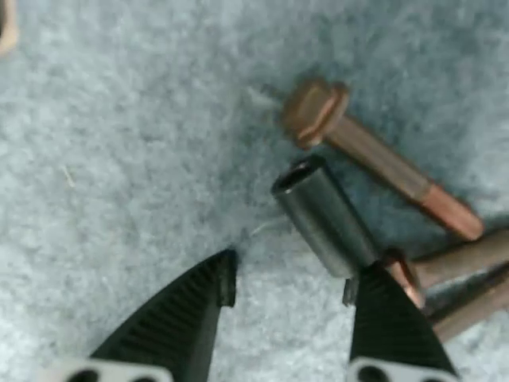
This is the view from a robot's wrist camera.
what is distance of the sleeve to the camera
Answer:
0.11 metres
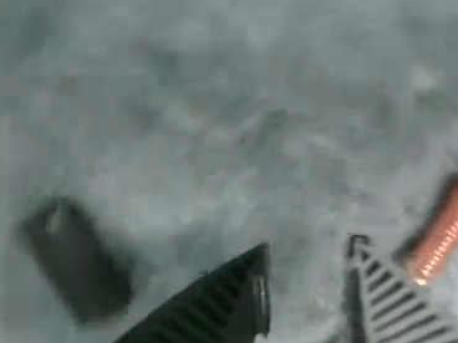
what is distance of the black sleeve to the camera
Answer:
0.15 metres
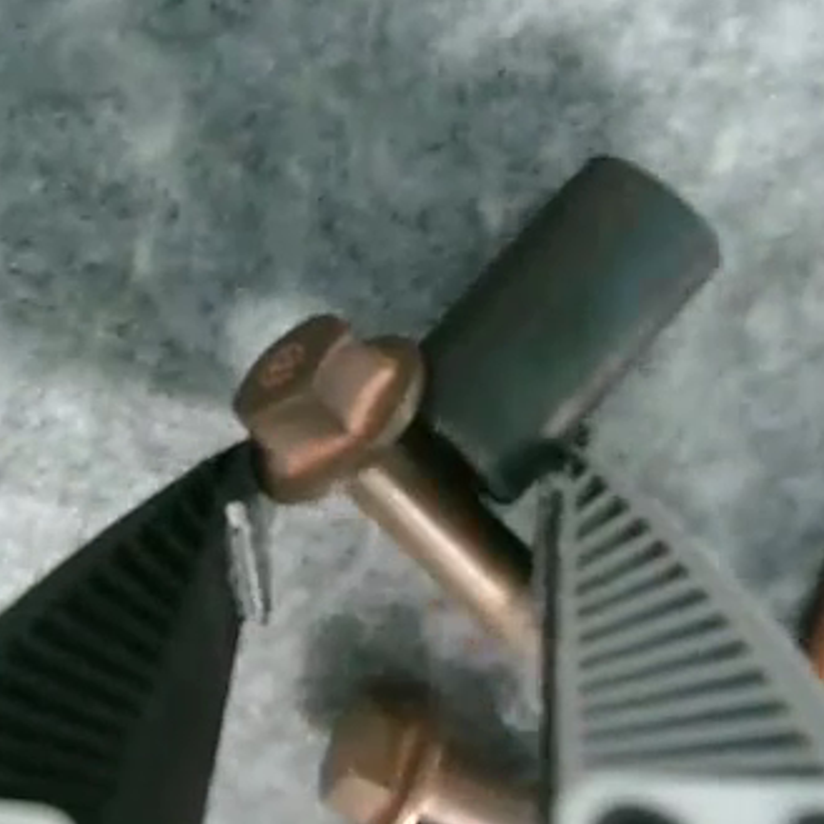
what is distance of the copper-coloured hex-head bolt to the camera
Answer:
0.10 metres
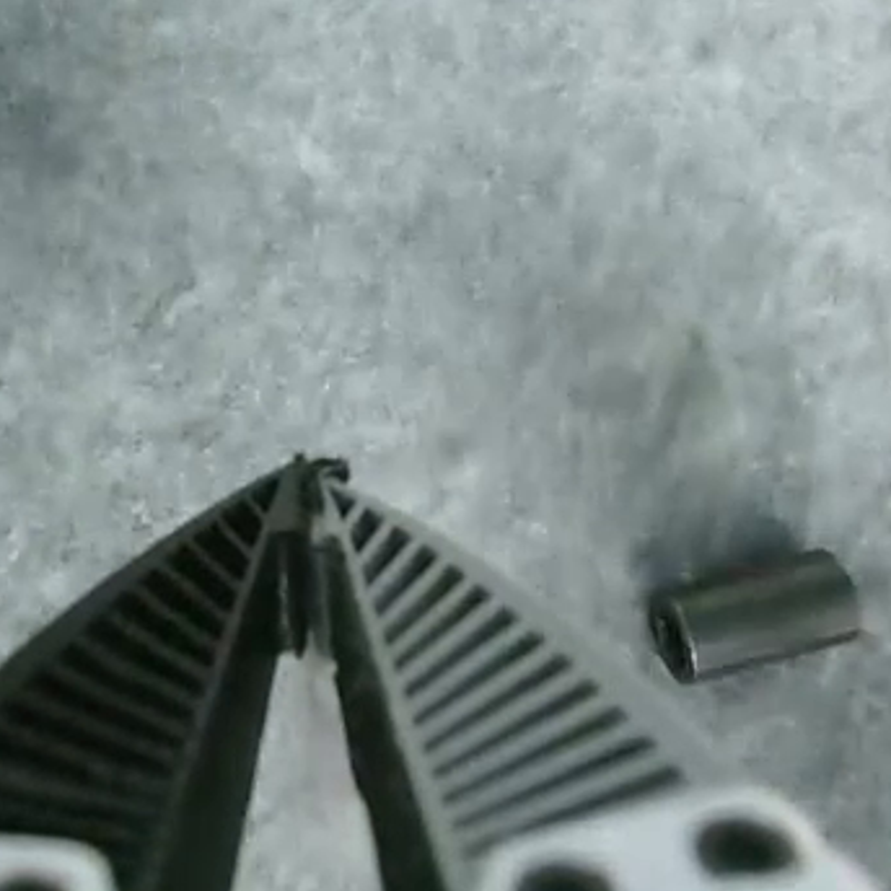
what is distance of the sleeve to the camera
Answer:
0.20 metres
